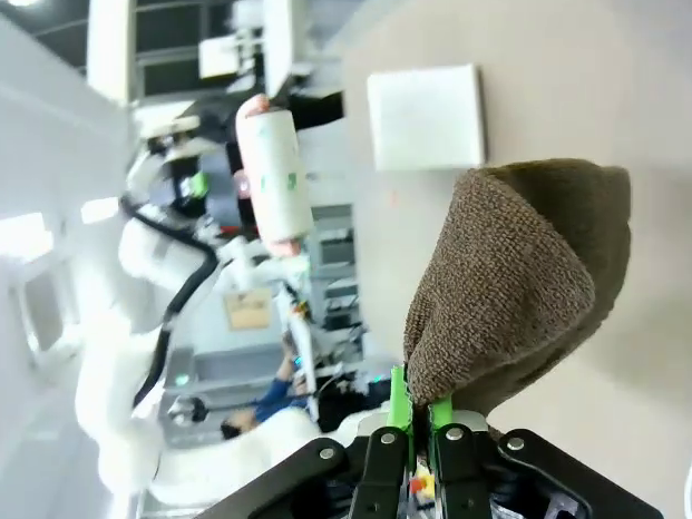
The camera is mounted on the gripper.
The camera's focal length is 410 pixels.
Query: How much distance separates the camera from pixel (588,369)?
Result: About 28.4 centimeters.
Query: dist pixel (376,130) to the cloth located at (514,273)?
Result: About 34.4 centimeters.
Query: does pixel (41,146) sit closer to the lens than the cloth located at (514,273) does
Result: No.
